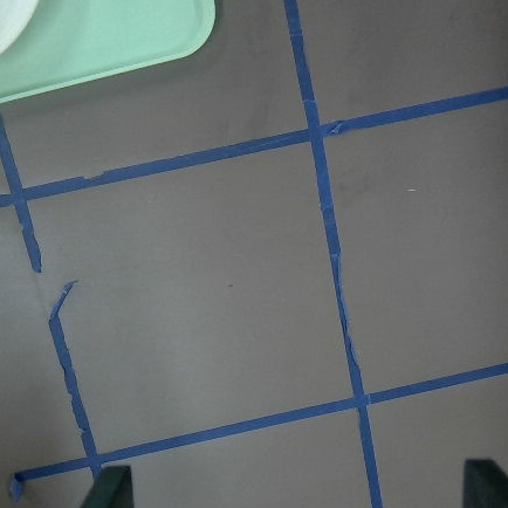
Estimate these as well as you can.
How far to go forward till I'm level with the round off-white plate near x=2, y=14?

266 mm

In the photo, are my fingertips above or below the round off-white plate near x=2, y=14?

below

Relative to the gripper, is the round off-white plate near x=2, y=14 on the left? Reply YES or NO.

YES

